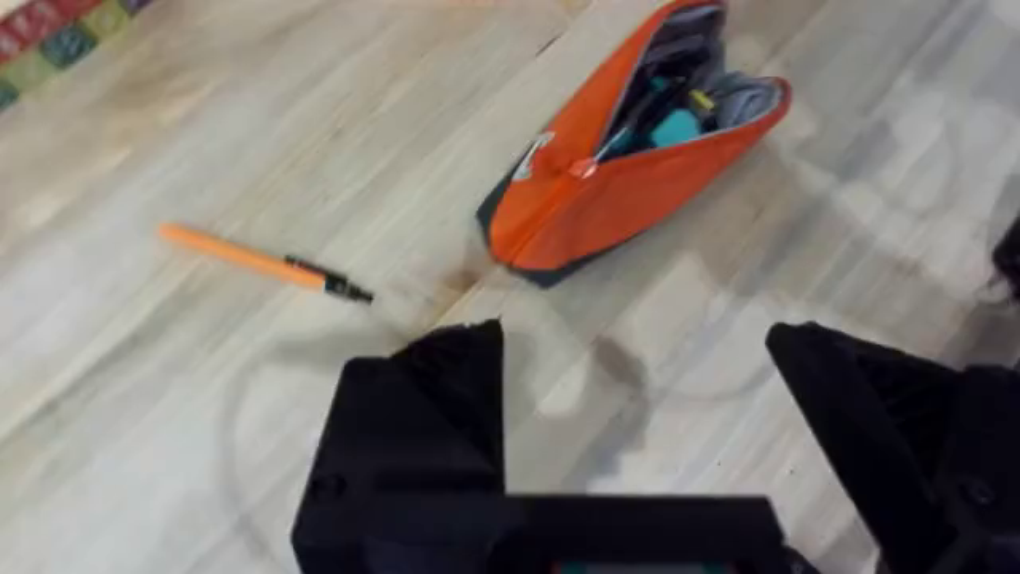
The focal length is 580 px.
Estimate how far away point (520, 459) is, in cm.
39.8
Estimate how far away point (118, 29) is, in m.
0.402
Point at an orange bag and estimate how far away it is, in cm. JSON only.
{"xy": [582, 193], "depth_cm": 33.9}
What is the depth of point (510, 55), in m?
0.445
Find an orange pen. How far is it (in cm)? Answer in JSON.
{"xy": [292, 270], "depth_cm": 38.7}
